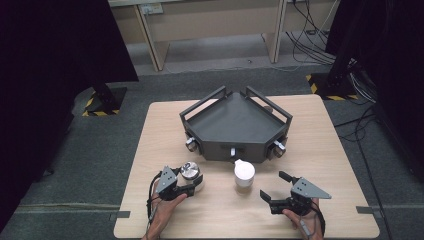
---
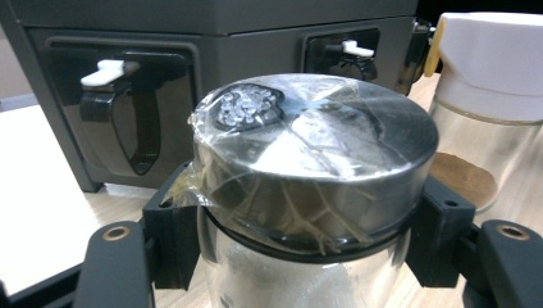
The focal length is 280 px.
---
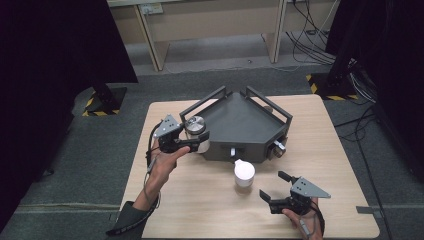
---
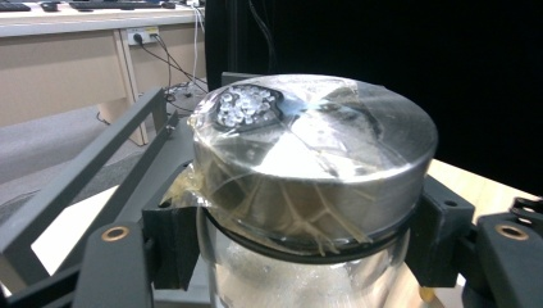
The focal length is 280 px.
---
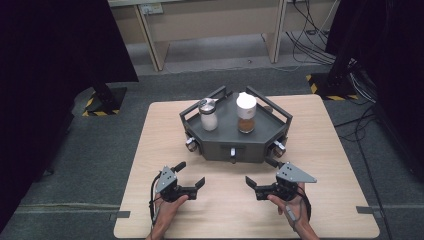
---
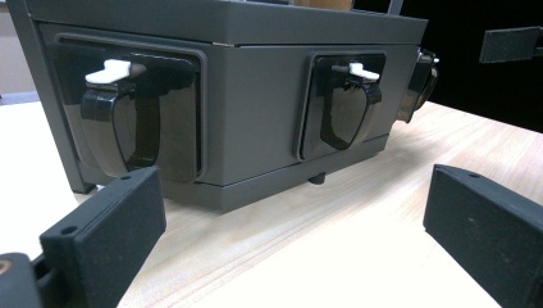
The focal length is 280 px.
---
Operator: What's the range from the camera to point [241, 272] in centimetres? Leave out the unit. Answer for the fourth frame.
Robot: 6.8
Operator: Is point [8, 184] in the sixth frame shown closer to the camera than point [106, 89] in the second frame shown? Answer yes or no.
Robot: no
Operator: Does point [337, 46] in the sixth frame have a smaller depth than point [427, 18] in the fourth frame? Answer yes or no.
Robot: yes
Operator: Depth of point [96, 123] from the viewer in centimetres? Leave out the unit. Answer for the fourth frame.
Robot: 192.8
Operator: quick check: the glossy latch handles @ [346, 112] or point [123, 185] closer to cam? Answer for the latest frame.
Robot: point [123, 185]
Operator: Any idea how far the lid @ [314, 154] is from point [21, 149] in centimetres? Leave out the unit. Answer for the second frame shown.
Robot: 31.5
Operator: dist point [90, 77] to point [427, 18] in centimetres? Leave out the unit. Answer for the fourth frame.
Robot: 156.3
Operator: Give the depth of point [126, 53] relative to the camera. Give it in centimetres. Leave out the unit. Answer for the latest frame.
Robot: 13.7
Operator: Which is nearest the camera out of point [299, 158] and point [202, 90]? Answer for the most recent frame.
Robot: point [202, 90]
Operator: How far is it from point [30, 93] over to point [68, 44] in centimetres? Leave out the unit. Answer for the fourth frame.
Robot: 29.1
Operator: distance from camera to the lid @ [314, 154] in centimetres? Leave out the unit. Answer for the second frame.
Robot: 5.6
